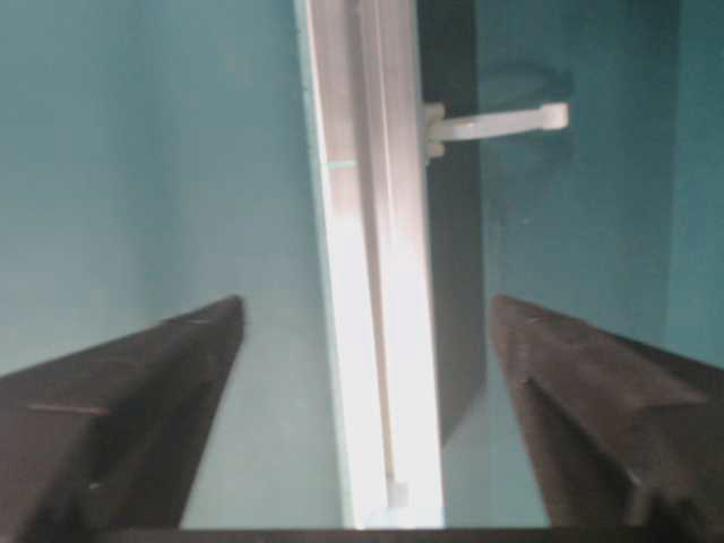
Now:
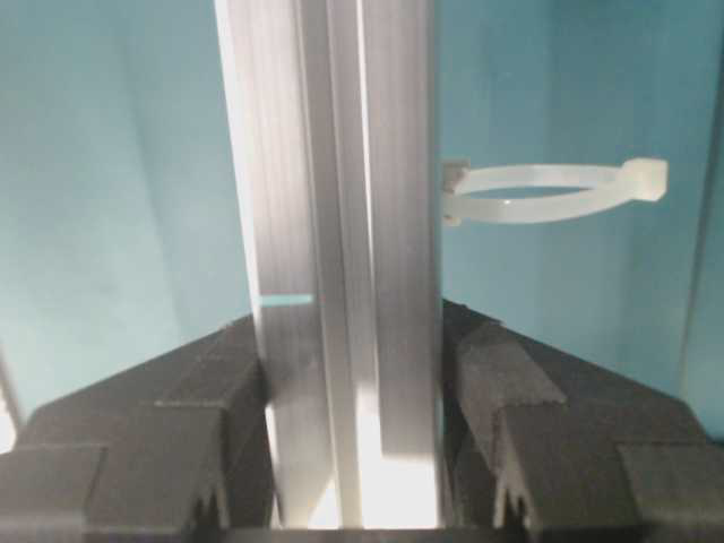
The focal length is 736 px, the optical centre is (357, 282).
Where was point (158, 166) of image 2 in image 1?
out of view
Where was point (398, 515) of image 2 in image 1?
out of view
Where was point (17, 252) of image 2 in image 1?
out of view
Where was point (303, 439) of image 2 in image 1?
out of view
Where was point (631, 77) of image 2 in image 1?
out of view
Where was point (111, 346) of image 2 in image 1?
out of view
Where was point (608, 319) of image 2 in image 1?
out of view
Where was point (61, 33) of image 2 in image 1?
out of view
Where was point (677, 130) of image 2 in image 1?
out of view
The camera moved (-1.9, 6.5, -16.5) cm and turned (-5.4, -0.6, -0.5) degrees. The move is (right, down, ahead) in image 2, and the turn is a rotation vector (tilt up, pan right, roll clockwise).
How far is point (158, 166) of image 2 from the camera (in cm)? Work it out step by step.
Same point in image 1: out of view, so can't triangulate
Depth by eye ≈ 44.0 cm
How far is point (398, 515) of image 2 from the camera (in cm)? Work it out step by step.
Same point in image 1: out of view, so can't triangulate
Depth by eye ≈ 12.4 cm
